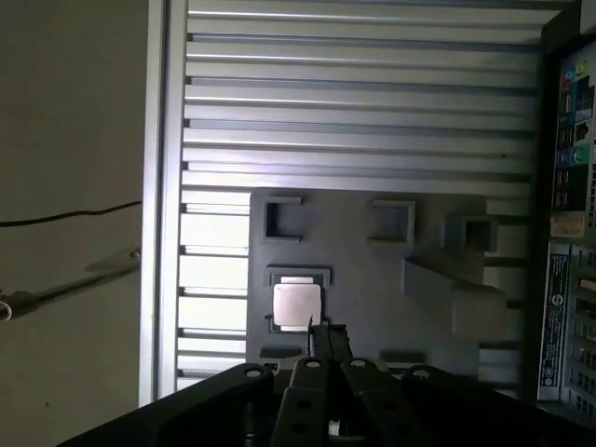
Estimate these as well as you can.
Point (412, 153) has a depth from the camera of 0.341 metres.
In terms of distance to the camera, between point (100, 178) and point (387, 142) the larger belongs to point (100, 178).
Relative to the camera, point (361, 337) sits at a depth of 0.341 metres.
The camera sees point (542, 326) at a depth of 0.325 metres.
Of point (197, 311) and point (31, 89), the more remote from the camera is point (31, 89).
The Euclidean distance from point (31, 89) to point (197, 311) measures 1.230 metres.
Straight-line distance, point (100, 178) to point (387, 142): 1.103 metres.
